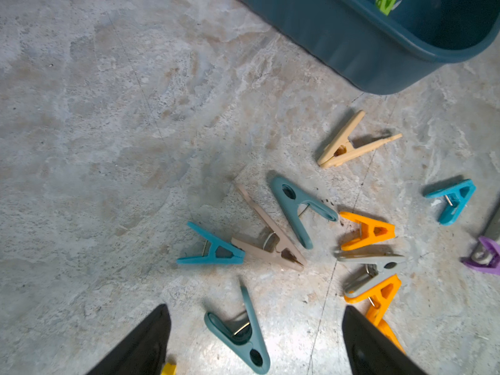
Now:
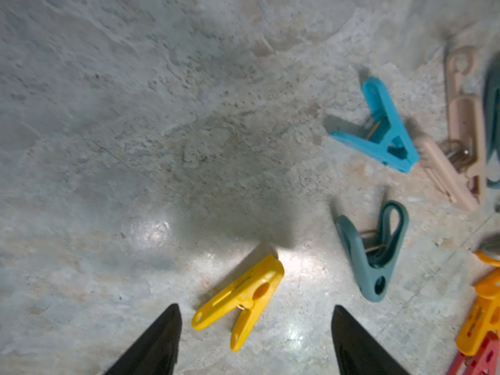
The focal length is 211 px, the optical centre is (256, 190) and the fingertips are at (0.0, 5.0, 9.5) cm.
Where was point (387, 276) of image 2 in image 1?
[259, 347]
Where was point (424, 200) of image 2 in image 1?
[273, 273]
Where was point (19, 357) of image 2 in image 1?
out of view
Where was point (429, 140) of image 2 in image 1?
[234, 240]
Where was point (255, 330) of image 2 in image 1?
out of view
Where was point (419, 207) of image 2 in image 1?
[273, 279]
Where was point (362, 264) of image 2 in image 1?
[232, 346]
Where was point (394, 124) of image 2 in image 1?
[211, 240]
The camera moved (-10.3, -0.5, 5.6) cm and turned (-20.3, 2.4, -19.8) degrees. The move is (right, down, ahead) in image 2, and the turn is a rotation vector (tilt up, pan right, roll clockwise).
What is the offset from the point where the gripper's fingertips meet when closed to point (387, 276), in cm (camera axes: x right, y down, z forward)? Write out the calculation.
Same point in image 1: (259, 347)
Lens distortion: small
Corrected for the turn = (259, 347) rotated by (20.3, -2.4, 19.8) degrees = (217, 246)
Parallax in x = 217 - 387 = -170 px
Pixels from centre = 217 - 256 = -39 px
Depth = (focal length * move right - pixels from centre * move ahead) / parallax = (211 * (-10.3) - (-39) * 5.6) / (-170) = (-2173.3 - (-218.4)) / (-170) = -1954.9 / (-170) = 11.5 cm
Right of the camera ≈ 7.2 cm
Down from the camera ≈ 4.4 cm
Offset = (right, down, depth) - fingertips = (7.2, 4.4, 11.5) - (0.0, 5.0, 9.5) = (7.2, -0.6, 2.0) cm
If I closed now, would that point be between the fingertips? no
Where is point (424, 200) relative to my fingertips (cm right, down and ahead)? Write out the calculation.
Same point in image 1: (273, 273)
Lens distortion: small
Corrected for the turn = (273, 273) rotated by (20.3, -2.4, 19.8) degrees = (249, 195)
Parallax in x = 249 - 424 = -175 px
Pixels from centre = 249 - 256 = -7 px
Depth = (focal length * move right - pixels from centre * move ahead) / parallax = (211 * (-10.3) - (-7) * 5.6) / (-175) = (-2173.3 - (-39.2)) / (-175) = -2134.1 / (-175) = 12.2 cm
Right of the camera = (x - centre x) * depth / focal length = (424 - 256) * 12.2 / 211 = 9.7 cm
Down from the camera = (y - centre y) * depth / focal length = (200 - 190) * 12.2 / 211 = 0.6 cm
Offset = (right, down, depth) - fingertips = (9.7, 0.6, 12.2) - (0.0, 5.0, 9.5) = (9.7, -4.4, 2.7) cm
If I closed now, would that point be between the fingertips? no
